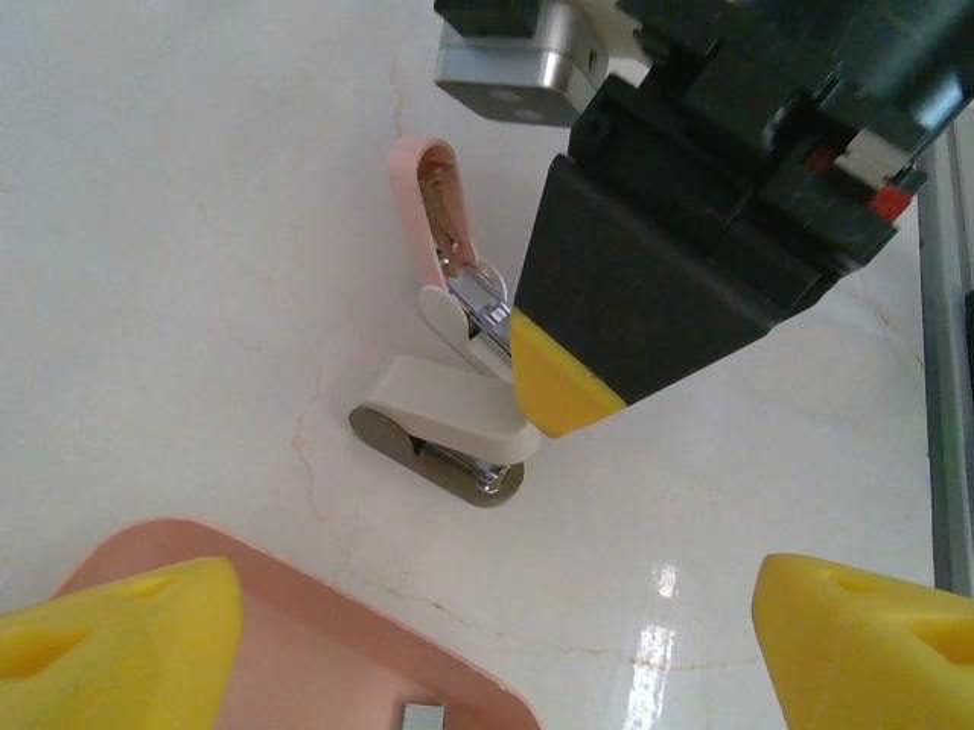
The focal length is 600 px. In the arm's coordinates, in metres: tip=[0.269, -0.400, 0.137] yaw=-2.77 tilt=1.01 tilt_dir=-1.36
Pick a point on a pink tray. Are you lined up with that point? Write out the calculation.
Pink tray: at (323, 662)
Spot straight below the gripper: (429, 643)
Offset right in the picture: about -0.027 m
Offset up in the picture: about -0.001 m
Picture right, in the arm's axes = (cos(yaw), sin(yaw)) = (cos(-2.77), sin(-2.77)) = (-0.932, -0.363)
Picture up, in the arm's axes = (-sin(yaw), cos(yaw)) = (0.363, -0.932)
Move = offset right * picture right + offset up * picture up = -0.027 * (-0.932, -0.363) + (-0.001) * (0.363, -0.932) = (0.025, 0.011) m
Target = tip + move = (0.269, -0.400) + (0.025, 0.011) = (0.294, -0.389) m
Distance to move = sqrt(0.025^2 + 0.011^2) = 0.027 m
Lined up (within 0.02 m)? 0.027 >= 0.02, so no
